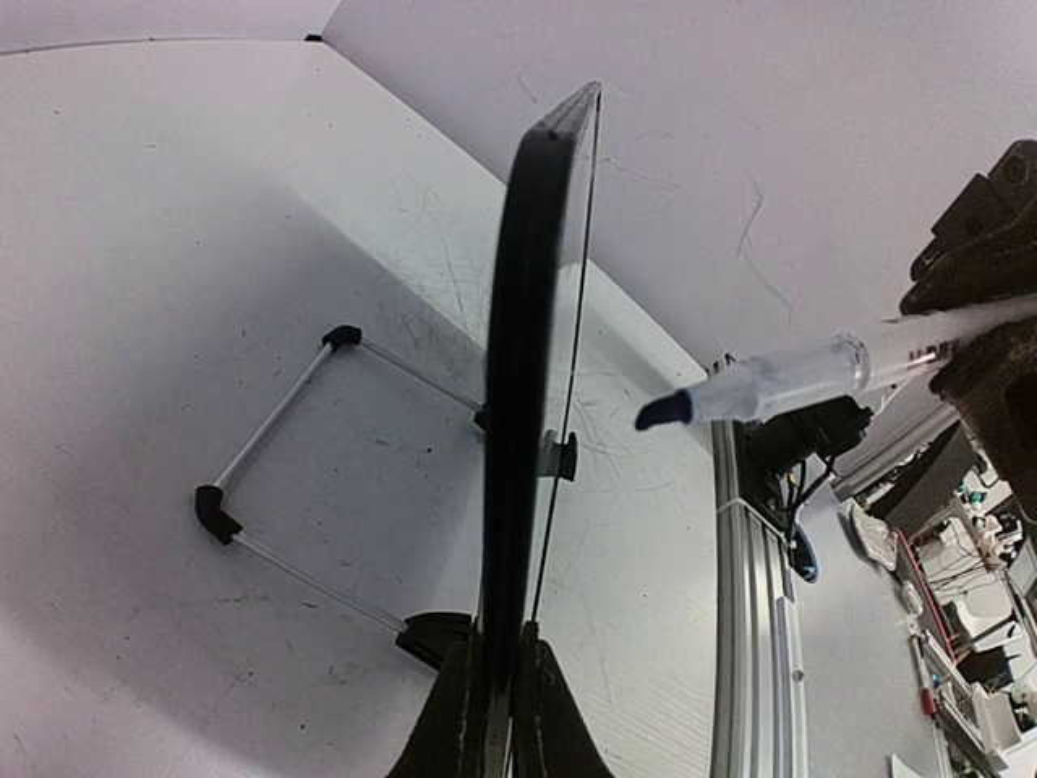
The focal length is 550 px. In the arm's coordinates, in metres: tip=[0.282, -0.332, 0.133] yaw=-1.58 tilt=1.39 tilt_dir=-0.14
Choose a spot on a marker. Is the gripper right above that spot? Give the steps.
Marker: at (901, 349)
Spot straight below the gripper: (295, 750)
Error right in the image: about 0.010 m
Error up in the image: about 0.013 m
Image right, in the arm's axes = (cos(yaw), sin(yaw)) = (cos(-1.58), sin(-1.58)) = (-0.009, -1.000)
Image up, in the arm's axes = (-sin(yaw), cos(yaw)) = (1.000, -0.009)
Move = error right * image right + error up * image up = 0.010 * (-0.009, -1.000) + 0.013 * (1.000, -0.009) = (0.013, -0.010) m
New position = tip + move = (0.282, -0.332) + (0.013, -0.010) = (0.295, -0.342) m
Length of the move = sqrt(0.013^2 + (-0.010)^2) = 0.016 m
Lined up (within 0.02 m)? 0.016 < 0.02, so yes
